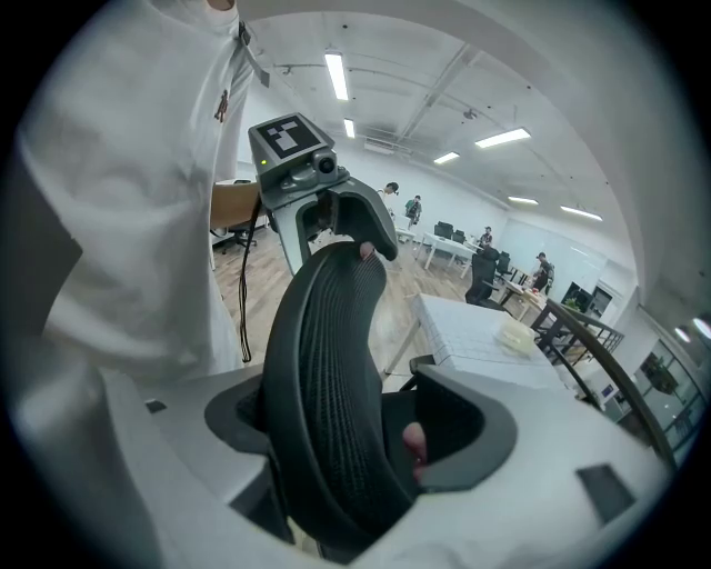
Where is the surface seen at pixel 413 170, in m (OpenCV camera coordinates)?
(2.015, -3.695, 4.876)

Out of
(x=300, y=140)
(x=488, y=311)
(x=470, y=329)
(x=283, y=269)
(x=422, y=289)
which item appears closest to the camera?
(x=300, y=140)

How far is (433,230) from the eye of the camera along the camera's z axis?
18.340 feet

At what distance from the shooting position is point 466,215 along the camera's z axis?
17.257 feet

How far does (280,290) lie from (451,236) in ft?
19.582

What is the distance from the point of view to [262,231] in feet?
12.335

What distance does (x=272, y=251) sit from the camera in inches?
113.92

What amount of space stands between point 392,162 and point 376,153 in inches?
24.90

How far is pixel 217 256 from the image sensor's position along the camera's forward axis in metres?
2.288

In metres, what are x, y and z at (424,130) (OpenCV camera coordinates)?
(1.991, -4.204, 3.555)

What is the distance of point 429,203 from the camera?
17.292 feet

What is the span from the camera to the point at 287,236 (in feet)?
0.514

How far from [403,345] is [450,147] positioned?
5956 millimetres

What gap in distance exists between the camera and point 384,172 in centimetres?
502.4

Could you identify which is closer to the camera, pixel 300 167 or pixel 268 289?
pixel 300 167

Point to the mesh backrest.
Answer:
[329, 377]

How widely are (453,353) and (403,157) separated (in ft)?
20.077
